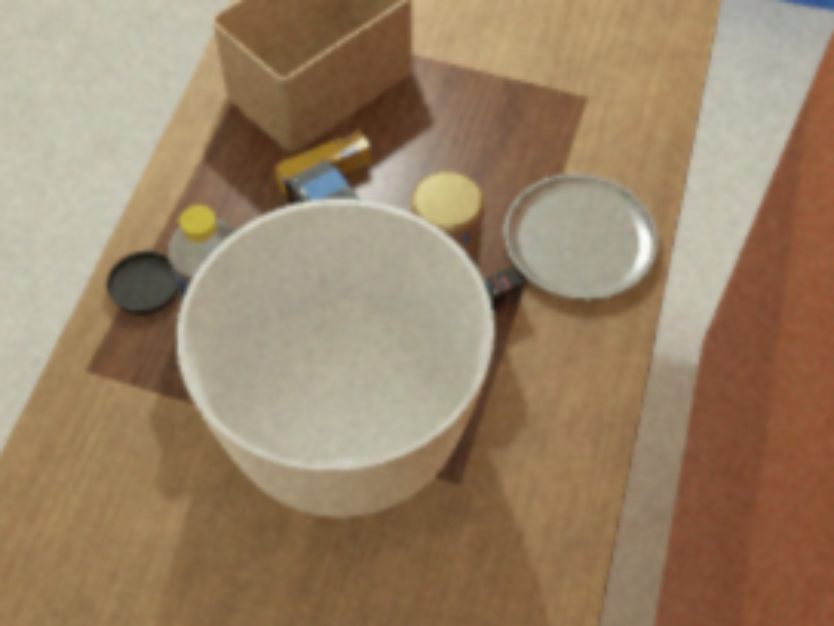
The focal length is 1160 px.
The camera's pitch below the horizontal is 58 degrees.
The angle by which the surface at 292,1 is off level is 90 degrees.
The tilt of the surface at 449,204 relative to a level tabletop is 0 degrees.
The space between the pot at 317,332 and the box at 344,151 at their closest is 5 inches.
